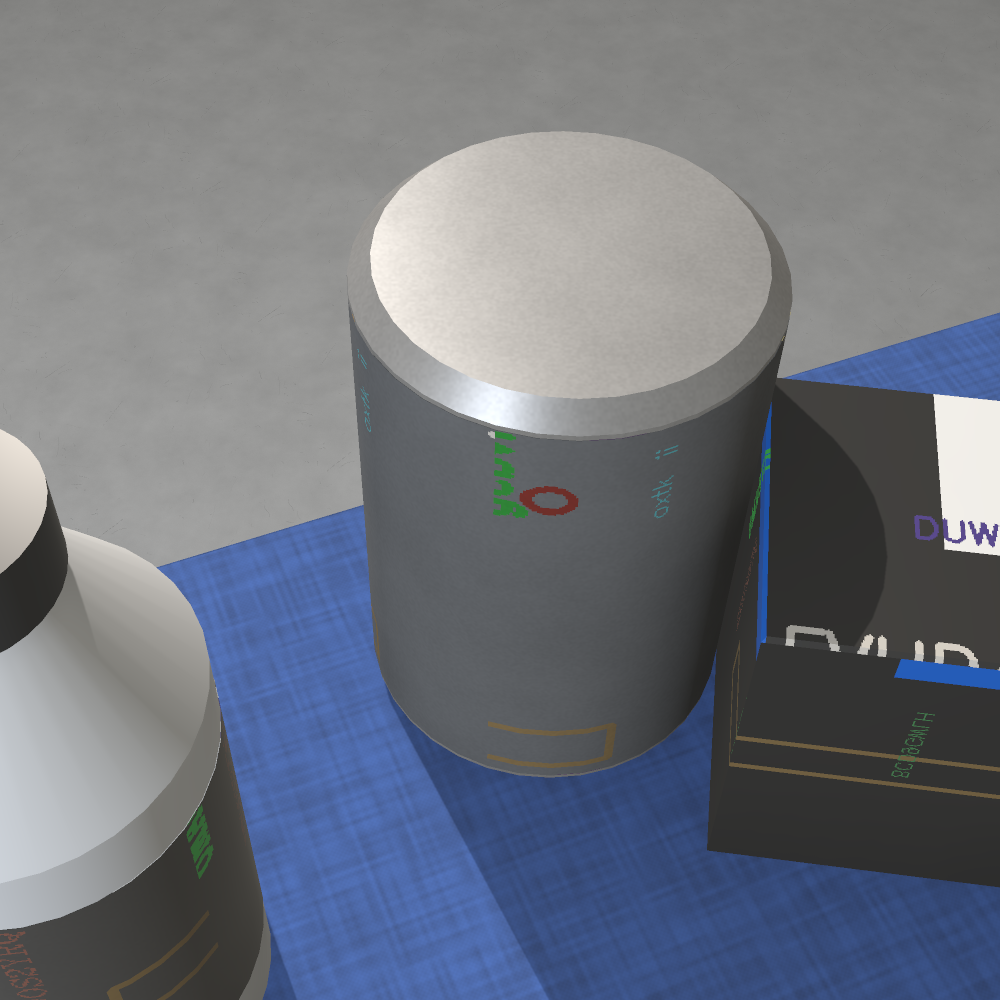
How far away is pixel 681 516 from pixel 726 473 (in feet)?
0.034

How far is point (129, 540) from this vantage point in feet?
4.804

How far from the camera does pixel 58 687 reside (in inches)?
7.73

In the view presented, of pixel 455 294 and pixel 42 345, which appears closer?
pixel 455 294

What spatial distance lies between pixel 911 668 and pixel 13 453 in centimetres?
14.4

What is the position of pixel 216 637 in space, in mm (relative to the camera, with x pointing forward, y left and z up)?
(336, 62, -30)

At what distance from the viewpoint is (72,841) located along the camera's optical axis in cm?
20.1

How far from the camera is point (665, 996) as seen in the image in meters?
0.286

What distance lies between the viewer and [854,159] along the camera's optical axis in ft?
6.108

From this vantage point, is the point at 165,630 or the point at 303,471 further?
the point at 303,471

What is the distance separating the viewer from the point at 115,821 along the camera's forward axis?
0.203 m

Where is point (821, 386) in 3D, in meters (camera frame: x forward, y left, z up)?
(0.286, -0.060, 0.021)

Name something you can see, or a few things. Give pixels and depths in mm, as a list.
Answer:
- can [558, 439]: 234 mm

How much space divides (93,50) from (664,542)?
6.222ft

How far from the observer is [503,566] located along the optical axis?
0.852ft

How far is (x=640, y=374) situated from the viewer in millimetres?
236

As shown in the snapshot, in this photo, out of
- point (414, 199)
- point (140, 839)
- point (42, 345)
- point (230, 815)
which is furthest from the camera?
point (42, 345)

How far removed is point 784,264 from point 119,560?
119 millimetres
